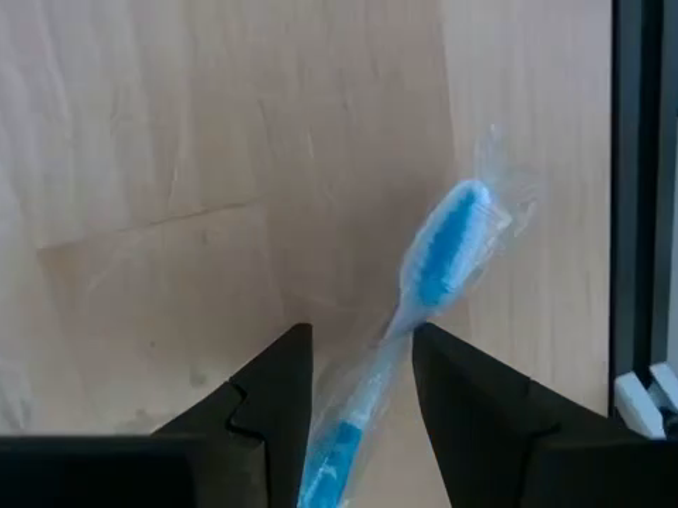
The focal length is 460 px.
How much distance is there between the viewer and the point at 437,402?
89 millimetres

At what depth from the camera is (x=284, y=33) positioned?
0.312ft

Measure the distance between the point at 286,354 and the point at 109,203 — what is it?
0.159ft

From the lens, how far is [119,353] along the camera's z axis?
100mm

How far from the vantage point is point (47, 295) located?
0.093m

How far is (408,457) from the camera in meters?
0.130

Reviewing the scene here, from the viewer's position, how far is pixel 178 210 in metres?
0.097

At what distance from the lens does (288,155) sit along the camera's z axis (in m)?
0.101

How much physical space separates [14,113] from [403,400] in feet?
0.362

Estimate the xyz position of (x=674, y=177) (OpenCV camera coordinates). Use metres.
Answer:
(0.093, -0.021, 0.131)

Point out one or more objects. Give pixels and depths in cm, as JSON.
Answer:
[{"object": "single blue toothbrush", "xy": [441, 261], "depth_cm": 11.1}, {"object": "black frame rail", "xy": [639, 212], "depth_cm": 13.2}]

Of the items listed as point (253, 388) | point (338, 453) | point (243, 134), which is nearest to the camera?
point (253, 388)

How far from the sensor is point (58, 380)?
0.097 m

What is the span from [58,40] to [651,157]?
0.480 ft

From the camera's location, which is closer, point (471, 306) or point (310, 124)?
point (310, 124)

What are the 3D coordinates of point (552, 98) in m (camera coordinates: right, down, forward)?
(0.053, -0.039, 0.116)

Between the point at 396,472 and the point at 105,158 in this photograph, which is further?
the point at 396,472
